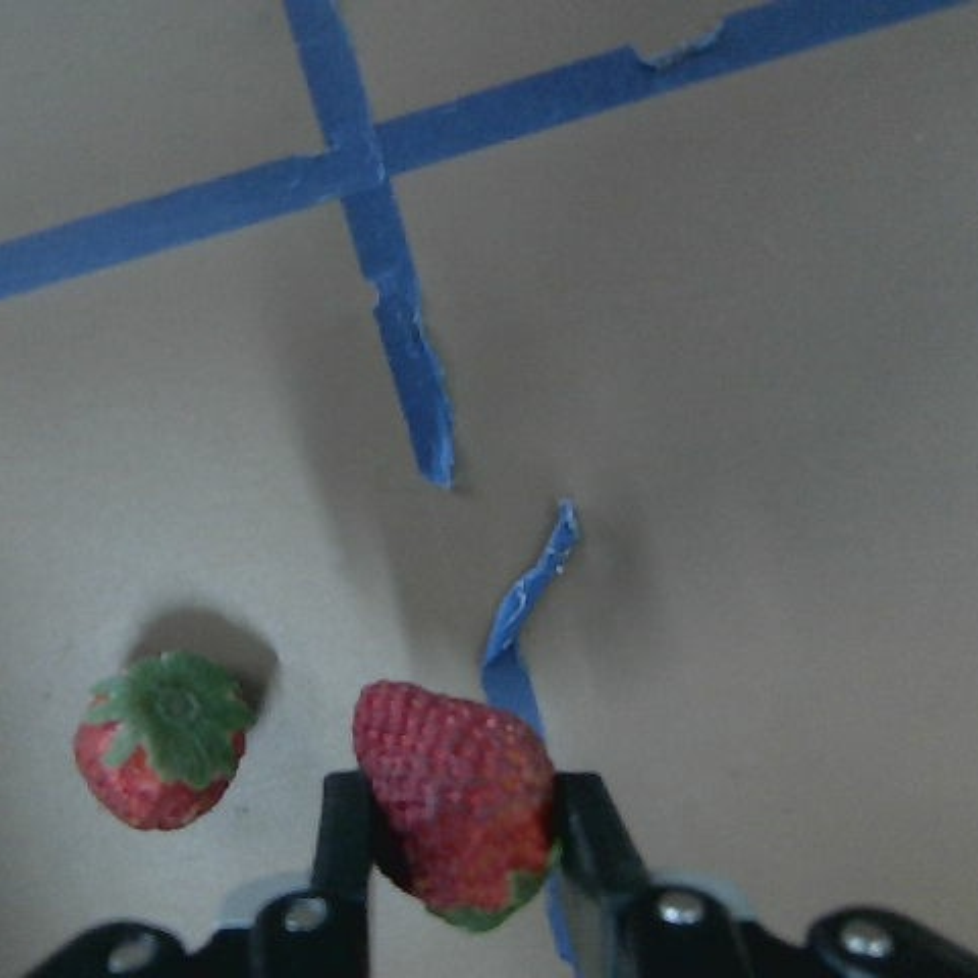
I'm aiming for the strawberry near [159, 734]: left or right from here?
left
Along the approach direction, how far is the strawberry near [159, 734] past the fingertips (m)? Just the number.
0.006
